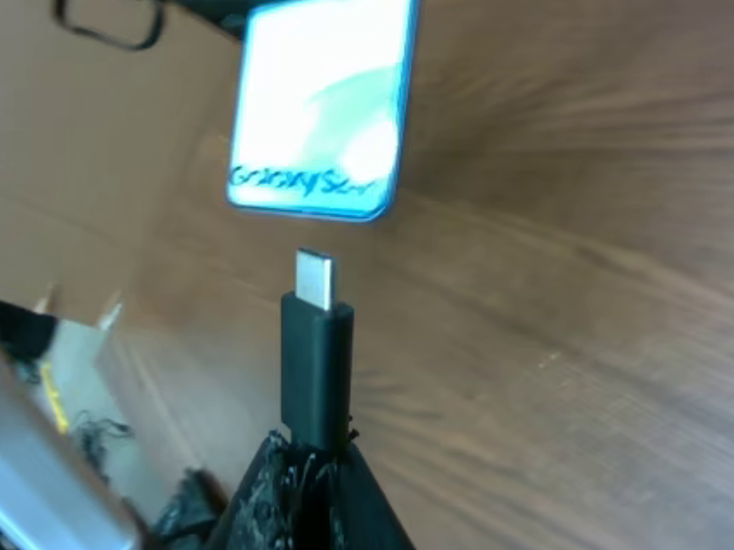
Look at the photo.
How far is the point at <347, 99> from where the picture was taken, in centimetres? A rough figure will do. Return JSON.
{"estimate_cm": 20}

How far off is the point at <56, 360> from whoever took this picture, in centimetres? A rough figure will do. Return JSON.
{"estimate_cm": 299}

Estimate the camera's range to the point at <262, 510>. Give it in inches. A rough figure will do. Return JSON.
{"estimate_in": 3}

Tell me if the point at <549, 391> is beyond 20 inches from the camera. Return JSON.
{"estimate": false}

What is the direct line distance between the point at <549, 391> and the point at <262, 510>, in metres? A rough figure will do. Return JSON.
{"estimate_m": 0.35}

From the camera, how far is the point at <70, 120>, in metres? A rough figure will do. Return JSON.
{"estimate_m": 0.77}

